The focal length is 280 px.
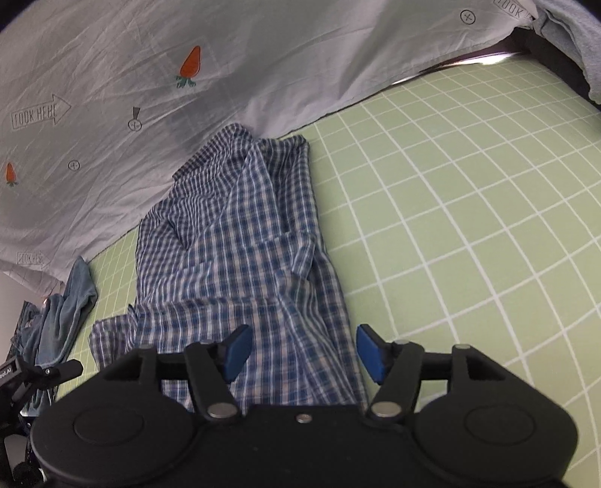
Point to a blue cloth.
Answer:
(63, 311)

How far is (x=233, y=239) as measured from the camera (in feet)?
0.786

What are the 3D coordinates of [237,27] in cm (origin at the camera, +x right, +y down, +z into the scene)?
(-9.9, -32.5, 28.1)

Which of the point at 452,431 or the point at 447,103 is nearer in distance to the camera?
the point at 452,431

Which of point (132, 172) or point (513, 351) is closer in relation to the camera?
point (513, 351)

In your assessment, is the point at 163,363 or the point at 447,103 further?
the point at 447,103

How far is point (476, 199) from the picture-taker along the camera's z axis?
198 millimetres

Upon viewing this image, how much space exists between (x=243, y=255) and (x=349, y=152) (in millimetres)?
175

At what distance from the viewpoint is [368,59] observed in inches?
13.07

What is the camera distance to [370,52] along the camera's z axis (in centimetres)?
32.3

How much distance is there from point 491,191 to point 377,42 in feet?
0.952

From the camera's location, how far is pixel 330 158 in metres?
0.314

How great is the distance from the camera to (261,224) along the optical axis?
242mm

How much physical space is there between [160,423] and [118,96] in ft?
1.614

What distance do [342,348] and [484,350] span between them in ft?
0.303

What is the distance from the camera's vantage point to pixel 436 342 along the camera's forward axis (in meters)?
0.157

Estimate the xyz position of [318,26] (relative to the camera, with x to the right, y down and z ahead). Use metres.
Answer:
(0.014, -0.333, 0.296)

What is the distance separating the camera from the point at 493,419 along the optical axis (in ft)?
0.150
